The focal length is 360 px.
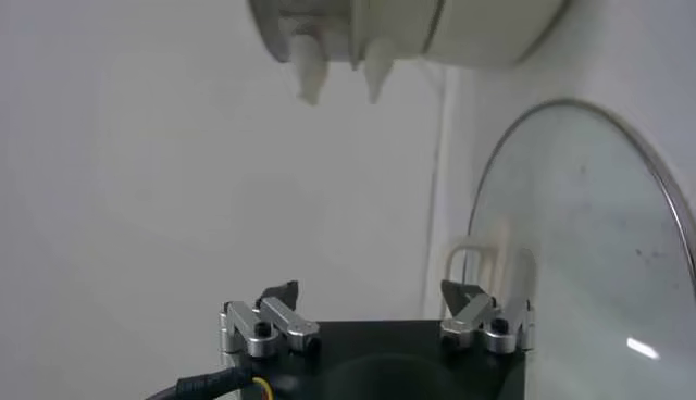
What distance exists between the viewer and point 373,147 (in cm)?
62.7

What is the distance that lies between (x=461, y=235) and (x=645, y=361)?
29.2 cm

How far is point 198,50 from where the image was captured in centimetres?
61.2

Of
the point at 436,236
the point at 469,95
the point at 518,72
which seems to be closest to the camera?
the point at 518,72

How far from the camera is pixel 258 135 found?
62.7 cm

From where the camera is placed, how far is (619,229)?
0.184 metres

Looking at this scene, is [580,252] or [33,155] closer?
[580,252]

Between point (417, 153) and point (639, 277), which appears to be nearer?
point (639, 277)

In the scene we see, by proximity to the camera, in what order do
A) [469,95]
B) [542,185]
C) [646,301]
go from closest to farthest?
1. [646,301]
2. [542,185]
3. [469,95]

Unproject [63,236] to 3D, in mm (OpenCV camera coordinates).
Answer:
(-527, 60, 647)

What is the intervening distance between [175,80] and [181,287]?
1.215 ft

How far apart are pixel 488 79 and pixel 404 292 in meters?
0.400

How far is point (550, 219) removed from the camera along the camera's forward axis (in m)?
0.248

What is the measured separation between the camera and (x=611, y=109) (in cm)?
19.6

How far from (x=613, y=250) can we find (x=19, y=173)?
86.7cm

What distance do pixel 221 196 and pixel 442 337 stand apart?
0.559m

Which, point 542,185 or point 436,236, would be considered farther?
point 436,236

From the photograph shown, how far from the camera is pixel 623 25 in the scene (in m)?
0.191

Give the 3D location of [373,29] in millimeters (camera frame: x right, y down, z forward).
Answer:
(16, -126, 259)

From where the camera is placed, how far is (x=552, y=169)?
0.818ft

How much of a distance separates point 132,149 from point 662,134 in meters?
0.712

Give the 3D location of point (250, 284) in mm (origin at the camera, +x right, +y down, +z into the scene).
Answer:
(-185, 148, 656)

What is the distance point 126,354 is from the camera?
0.670 metres
